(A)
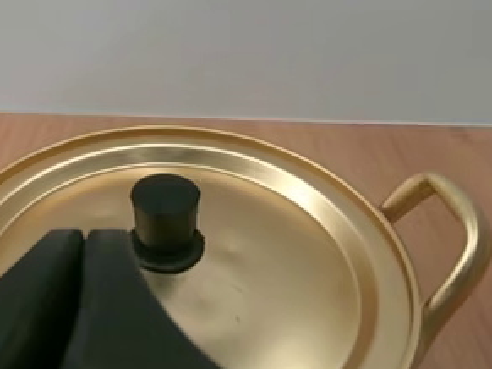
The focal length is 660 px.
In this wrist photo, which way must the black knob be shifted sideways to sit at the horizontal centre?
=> Right.
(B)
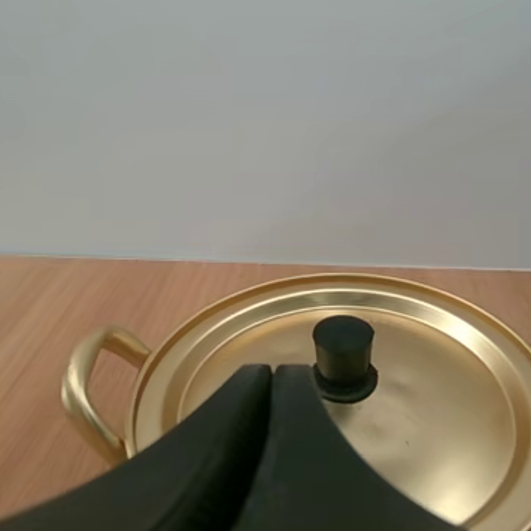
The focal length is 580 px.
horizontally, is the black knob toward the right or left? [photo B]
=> Right.
